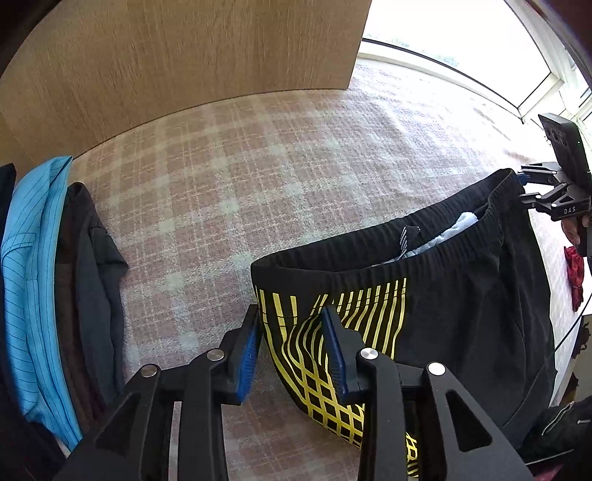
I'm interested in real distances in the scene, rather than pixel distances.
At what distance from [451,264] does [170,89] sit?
339 millimetres

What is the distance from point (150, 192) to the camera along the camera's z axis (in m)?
0.18

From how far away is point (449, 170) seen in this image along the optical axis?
0.23 m

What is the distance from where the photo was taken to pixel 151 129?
199 mm

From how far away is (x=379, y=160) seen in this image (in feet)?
0.71

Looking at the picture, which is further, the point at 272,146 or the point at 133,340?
the point at 272,146

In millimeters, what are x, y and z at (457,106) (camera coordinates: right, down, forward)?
(344, -302, 307)

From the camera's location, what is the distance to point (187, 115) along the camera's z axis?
0.686 ft

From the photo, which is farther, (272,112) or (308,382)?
(272,112)

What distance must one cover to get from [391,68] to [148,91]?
0.41 m

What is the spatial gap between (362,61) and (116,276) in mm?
471

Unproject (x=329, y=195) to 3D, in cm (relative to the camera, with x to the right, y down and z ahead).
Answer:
(3.2, -5.0, 19.6)

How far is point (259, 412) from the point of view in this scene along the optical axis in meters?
0.14

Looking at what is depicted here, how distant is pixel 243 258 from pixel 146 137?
0.614 feet

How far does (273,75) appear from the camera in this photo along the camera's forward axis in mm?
213

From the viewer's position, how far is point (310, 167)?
20.3 cm

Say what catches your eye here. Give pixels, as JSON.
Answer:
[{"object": "wooden panel", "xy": [178, 56]}]

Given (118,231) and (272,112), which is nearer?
(118,231)
